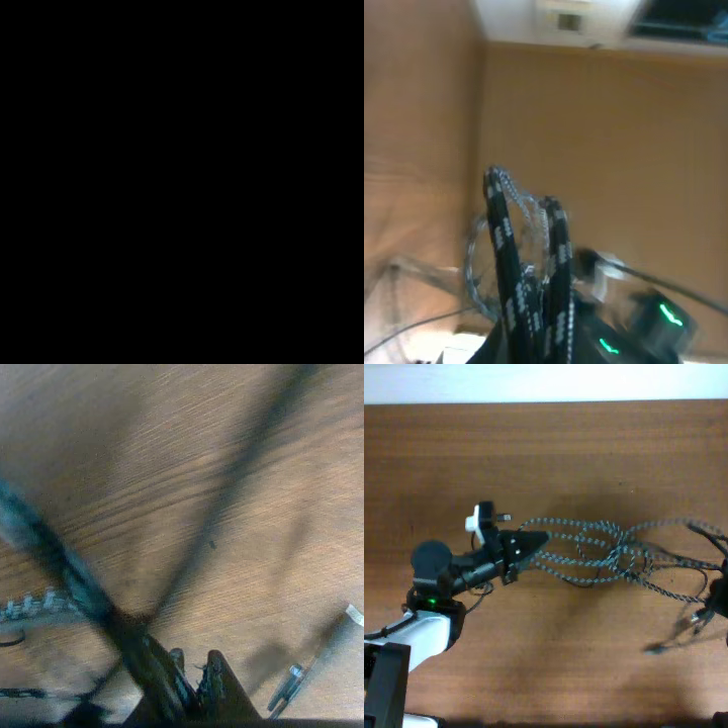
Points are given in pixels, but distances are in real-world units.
How far does the point at <109, 535> sit from the point at <176, 565>? Answer: approximately 70 millimeters
How far back from the lens is the point at <356, 511>? Answer: approximately 218 millimeters
What is the depth value of the point at <333, 385>? Answer: approximately 228 millimeters
What's the depth to the point at <24, 631>? Answer: approximately 323 millimeters
